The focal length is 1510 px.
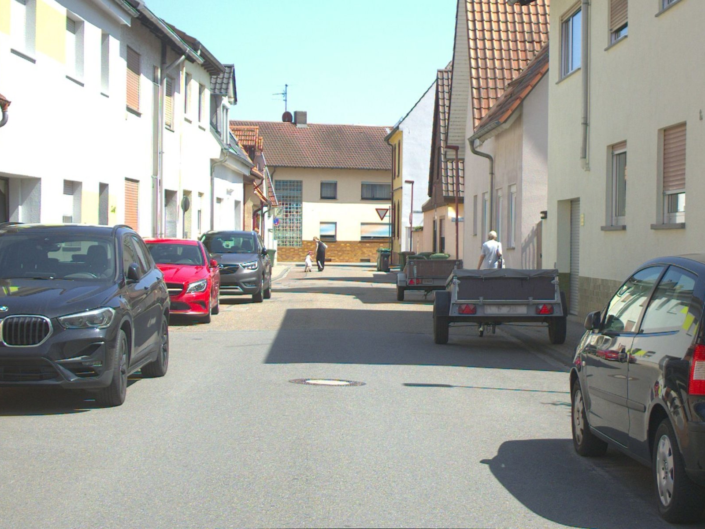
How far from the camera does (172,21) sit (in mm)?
32898

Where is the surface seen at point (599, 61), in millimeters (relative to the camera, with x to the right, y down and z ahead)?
(4102, -3340, 25046)

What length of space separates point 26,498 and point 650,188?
46.3 feet

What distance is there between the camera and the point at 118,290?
535 inches

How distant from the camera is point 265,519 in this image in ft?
26.5

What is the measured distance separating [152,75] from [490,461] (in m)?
25.5

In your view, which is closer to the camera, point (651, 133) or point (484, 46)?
point (651, 133)

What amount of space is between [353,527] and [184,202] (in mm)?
32906

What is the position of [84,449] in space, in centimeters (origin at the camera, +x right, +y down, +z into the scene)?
(-193, 133, 1091)

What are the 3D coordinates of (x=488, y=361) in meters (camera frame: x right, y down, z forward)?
(1.69, 1.19, 18.74)

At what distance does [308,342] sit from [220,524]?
12843 mm

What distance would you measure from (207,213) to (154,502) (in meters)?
35.0

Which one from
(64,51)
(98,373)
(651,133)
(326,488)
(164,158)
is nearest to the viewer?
(326,488)

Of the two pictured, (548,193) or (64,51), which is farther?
(548,193)

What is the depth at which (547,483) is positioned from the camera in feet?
31.3

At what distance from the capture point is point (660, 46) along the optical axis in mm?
20682

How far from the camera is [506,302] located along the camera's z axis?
66.0ft

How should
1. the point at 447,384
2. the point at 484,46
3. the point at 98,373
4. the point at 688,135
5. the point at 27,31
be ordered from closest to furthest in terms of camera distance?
the point at 98,373
the point at 447,384
the point at 688,135
the point at 27,31
the point at 484,46

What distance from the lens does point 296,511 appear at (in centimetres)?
830

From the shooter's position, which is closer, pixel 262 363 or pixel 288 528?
pixel 288 528

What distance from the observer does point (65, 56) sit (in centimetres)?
2502

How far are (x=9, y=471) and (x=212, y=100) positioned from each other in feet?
114

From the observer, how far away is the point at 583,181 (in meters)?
27.1
